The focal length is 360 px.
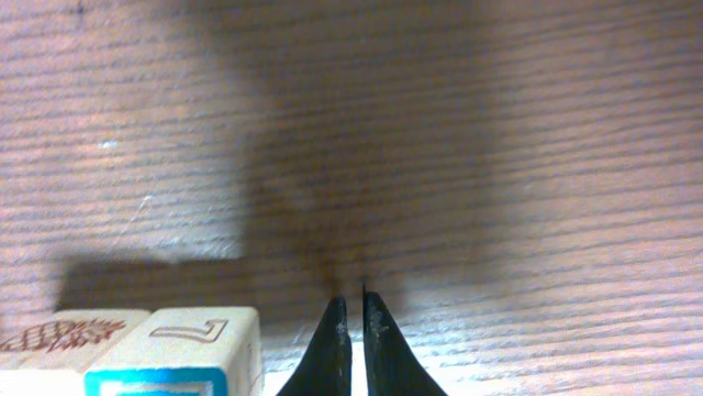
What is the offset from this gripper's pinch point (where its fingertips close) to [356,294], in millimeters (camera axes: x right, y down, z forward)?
(3, -7, 8)

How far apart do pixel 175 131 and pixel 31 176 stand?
4.2 centimetres

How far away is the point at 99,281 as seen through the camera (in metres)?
0.101

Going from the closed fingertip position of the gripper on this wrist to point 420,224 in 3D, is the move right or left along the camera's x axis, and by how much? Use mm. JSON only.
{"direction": "right", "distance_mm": 21}

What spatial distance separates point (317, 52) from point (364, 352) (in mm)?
75

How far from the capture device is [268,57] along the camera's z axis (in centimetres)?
9.6

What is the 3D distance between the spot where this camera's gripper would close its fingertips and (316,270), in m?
0.018

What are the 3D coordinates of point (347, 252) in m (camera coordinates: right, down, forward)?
(0.000, 0.016, 0.101)

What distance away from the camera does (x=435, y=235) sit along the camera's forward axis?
101 millimetres

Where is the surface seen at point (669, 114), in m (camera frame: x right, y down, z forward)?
(0.090, -0.023, 0.099)

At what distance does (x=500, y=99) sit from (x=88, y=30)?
11.2cm

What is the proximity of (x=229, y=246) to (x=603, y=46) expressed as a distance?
0.118 meters

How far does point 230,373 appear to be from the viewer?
7.5 cm

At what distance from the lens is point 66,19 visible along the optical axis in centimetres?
9.4

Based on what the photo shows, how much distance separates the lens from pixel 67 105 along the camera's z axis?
9.6 centimetres

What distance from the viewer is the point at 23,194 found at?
98 millimetres

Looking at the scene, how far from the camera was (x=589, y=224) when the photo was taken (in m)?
0.102

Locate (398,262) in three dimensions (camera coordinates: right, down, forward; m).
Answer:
(0.014, 0.019, 0.102)

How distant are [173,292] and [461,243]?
84 millimetres

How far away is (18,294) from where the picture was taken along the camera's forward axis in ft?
0.330

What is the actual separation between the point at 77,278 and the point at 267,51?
8.4 cm

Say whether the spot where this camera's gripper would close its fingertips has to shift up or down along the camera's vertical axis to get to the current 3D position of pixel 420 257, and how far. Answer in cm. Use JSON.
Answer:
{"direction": "up", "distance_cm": 1.7}
